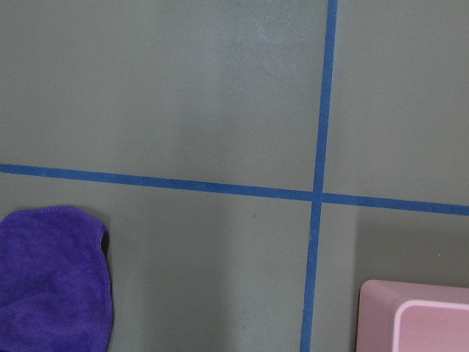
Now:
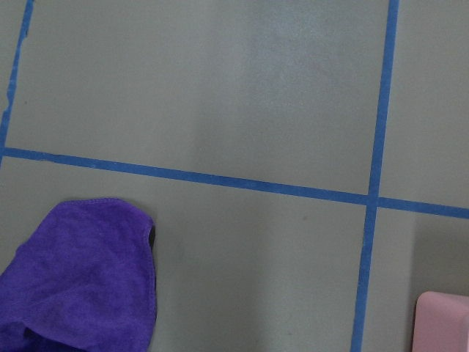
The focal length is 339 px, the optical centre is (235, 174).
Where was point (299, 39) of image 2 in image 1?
[243, 42]
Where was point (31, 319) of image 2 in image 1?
out of view
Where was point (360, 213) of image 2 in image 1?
[307, 209]
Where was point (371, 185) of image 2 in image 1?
[315, 181]
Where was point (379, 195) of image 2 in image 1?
[324, 191]
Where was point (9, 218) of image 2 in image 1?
out of view
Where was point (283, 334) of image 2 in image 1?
[238, 329]
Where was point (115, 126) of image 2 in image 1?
[63, 133]
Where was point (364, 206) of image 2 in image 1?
[310, 202]
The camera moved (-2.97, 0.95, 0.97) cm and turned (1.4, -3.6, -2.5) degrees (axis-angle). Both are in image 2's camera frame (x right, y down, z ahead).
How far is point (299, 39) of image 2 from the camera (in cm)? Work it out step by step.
Match in image 1: (243, 42)
Lens distortion: small
Without the rotation = (243, 42) rotated by (-1.4, 3.6, 2.5) degrees = (270, 52)
Parallax in x = 270 - 299 = -29 px
Pixels from centre = 270 - 235 = 35 px
Depth = (focal length · move right - pixels from centre · move ahead) / parallax = (339 · (-2.97) - 35 · 0.97) / (-29) = (-1006.83 - 33.95) / (-29) = -1040.78 / (-29) = 35.9 cm
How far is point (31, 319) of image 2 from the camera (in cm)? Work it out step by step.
Match in image 1: out of view, so can't triangulate
Depth by eye ≈ 27.3 cm
